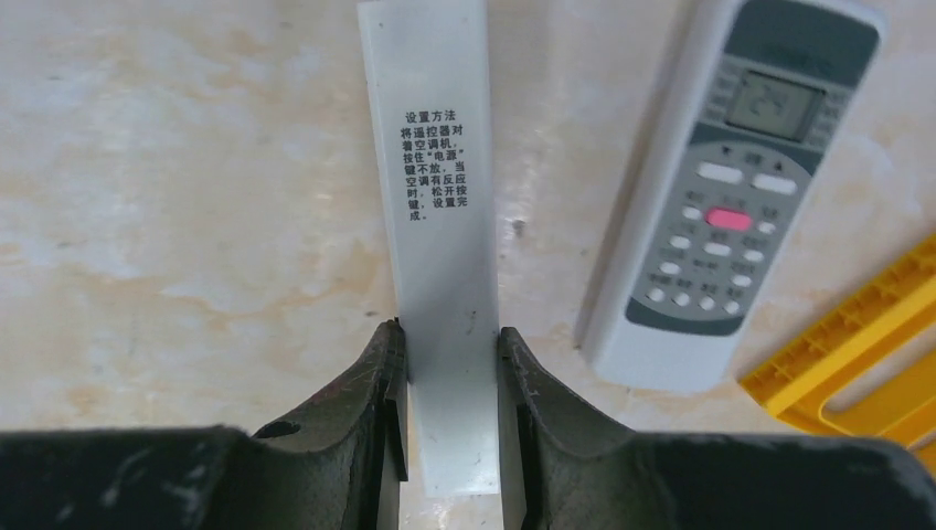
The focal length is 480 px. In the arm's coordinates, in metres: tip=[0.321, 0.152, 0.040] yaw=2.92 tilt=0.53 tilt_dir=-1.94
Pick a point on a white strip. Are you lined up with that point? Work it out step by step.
White strip: at (424, 38)
Where the gripper would land: (455, 334)
Error right in the image ≈ -0.007 m
Error up in the image ≈ 0.082 m
Image right, in the arm's axes = (cos(yaw), sin(yaw)) = (cos(2.92), sin(2.92)) = (-0.976, 0.220)
Image up, in the arm's axes = (-sin(yaw), cos(yaw)) = (-0.220, -0.976)
Move = error right * image right + error up * image up = -0.007 * (-0.976, 0.220) + 0.082 * (-0.220, -0.976) = (-0.011, -0.082) m
Goal = tip + move = (0.321, 0.152) + (-0.011, -0.082) = (0.310, 0.070) m
Length of the move = sqrt((-0.011)^2 + (-0.082)^2) = 0.083 m
Lined up (within 0.02 m)? 0.083 >= 0.02, so no
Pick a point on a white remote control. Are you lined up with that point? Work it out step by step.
White remote control: at (778, 54)
Where the gripper would land: (455, 334)
Error right in the image ≈ 0.091 m
Error up in the image ≈ 0.081 m
Image right, in the arm's axes = (cos(yaw), sin(yaw)) = (cos(2.92), sin(2.92)) = (-0.976, 0.220)
Image up, in the arm's axes = (-sin(yaw), cos(yaw)) = (-0.220, -0.976)
Move = error right * image right + error up * image up = 0.091 * (-0.976, 0.220) + 0.081 * (-0.220, -0.976) = (-0.107, -0.059) m
Goal = tip + move = (0.321, 0.152) + (-0.107, -0.059) = (0.214, 0.093) m
Length of the move = sqrt((-0.107)^2 + (-0.059)^2) = 0.122 m
Lined up (within 0.02 m)? 0.122 >= 0.02, so no
